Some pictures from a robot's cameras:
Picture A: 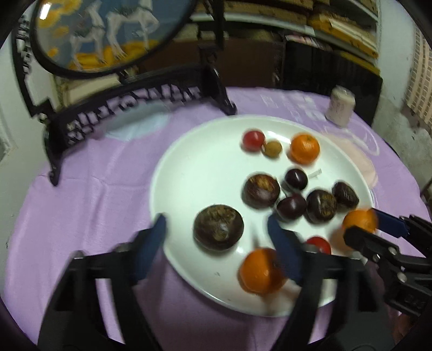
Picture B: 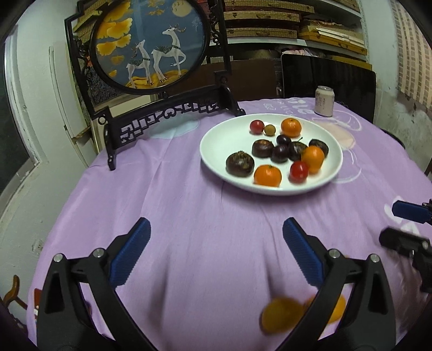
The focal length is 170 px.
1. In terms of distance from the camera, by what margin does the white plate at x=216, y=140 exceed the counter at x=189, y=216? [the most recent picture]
11.0 centimeters.
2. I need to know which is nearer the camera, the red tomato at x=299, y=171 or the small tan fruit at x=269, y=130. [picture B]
The red tomato.
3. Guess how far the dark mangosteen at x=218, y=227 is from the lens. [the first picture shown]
12.6 centimeters.
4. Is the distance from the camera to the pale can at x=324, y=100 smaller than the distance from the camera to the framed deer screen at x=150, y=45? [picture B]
Nope.
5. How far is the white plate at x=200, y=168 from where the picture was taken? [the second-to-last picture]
20.3 centimeters.
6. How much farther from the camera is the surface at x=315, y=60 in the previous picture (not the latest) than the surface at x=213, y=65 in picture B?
55.6 centimeters.
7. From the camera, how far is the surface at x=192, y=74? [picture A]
29.2 centimeters.
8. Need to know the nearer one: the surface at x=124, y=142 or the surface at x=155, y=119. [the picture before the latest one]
The surface at x=124, y=142.
